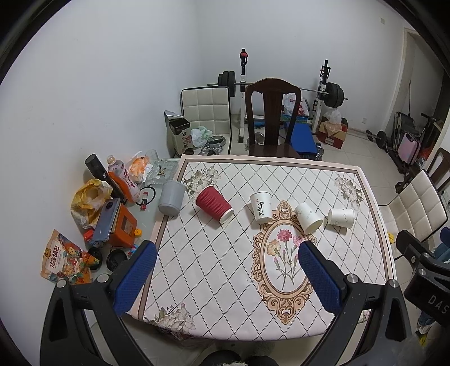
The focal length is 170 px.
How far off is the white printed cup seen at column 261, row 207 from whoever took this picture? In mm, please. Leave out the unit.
532

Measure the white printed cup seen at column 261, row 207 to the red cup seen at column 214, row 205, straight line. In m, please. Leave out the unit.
0.145

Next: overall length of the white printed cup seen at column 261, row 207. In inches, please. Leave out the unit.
4.1

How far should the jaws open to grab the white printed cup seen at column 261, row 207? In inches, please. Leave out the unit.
2.5

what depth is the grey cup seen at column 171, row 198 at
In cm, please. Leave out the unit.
55.5

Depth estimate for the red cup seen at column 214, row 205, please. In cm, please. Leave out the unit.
53.7

